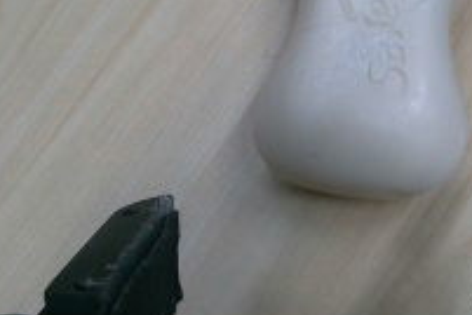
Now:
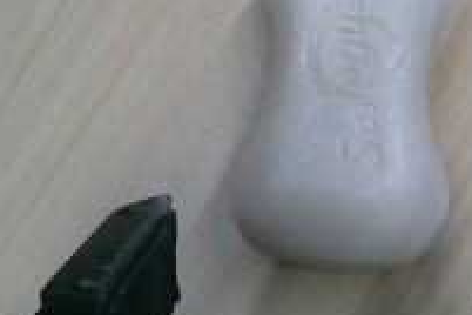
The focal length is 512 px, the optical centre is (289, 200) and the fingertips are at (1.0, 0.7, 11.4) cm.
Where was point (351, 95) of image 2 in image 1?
[378, 23]
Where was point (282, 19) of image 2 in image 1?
out of view
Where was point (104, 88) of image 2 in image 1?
[131, 25]
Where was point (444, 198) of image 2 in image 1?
[464, 130]
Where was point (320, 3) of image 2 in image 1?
out of view
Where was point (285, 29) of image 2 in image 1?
out of view
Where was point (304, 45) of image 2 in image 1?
out of view
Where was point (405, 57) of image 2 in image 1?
out of view
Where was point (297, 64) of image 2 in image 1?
out of view
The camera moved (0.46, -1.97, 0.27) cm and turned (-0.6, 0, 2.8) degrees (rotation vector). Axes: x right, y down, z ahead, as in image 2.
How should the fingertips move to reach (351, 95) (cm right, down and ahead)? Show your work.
In image 1: (378, 23)
Lens distortion: small
Without the rotation = (378, 23) rotated by (0.6, 0, -2.8) degrees = (369, 13)
Parallax in y = 13 - 95 = -82 px
Pixels from centre = 13 - 200 = -187 px
Depth = (focal length * move down - pixels from centre * move ahead) / parallax = (512 * (-1.97) - (-187) * 0.27) / (-82) = (-1008.64 - (-50.49)) / (-82) = -958.15 / (-82) = 11.7 cm
Right of the camera = (x - centre x) * depth / focal length = (351 - 289) * 11.7 / 512 = 1.4 cm
Down from the camera = (y - centre y) * depth / focal length = (95 - 200) * 11.7 / 512 = -2.4 cm
Offset = (right, down, depth) - fingertips = (1.4, -2.4, 11.7) - (1.0, 0.7, 11.4) = (0.4, -3.1, 0.3) cm
Between the fingers? no
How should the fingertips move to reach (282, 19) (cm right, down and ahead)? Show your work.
In image 1: out of view, so can't triangulate
Estimated depth ~ 12.6 cm
Right of the camera = (x - centre x) * depth / focal length = (282 - 289) * 12.6 / 512 = -0.2 cm
Down from the camera = (y - centre y) * depth / focal length = (19 - 200) * 12.6 / 512 = -4.5 cm
Offset = (right, down, depth) - fingertips = (-0.2, -4.5, 12.6) - (1.0, 0.7, 11.4) = (-1.2, -5.2, 1.2) cm
Between the fingers? no
